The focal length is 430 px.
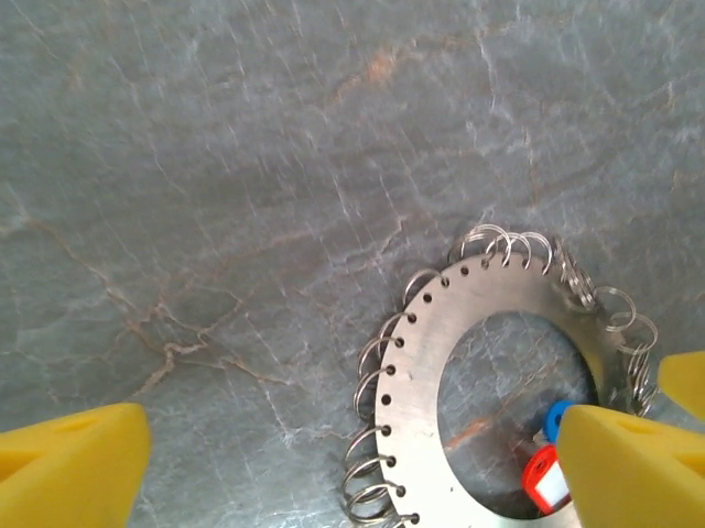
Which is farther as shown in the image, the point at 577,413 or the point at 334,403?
the point at 334,403

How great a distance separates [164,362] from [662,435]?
142mm

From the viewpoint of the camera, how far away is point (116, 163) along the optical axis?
0.156 m

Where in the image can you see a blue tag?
(559, 416)

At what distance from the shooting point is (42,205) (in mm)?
147

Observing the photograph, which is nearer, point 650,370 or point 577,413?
point 577,413

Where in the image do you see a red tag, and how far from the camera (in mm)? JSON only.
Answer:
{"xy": [542, 480], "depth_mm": 174}

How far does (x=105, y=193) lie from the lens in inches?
6.05

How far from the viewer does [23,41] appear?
15.2 cm

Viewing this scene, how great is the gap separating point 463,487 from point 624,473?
0.110m

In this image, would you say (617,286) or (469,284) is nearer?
(469,284)

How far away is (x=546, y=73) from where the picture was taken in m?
0.233

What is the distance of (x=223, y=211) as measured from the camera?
16.6 centimetres

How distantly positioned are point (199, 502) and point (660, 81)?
1.091 ft

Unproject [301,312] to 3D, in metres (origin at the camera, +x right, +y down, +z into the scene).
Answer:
(-0.018, 0.019, 0.171)

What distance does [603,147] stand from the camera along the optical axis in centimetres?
23.9

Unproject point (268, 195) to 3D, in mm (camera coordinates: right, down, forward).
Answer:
(-32, -28, 173)

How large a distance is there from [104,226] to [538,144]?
20.4 centimetres

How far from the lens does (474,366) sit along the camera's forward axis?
0.632ft
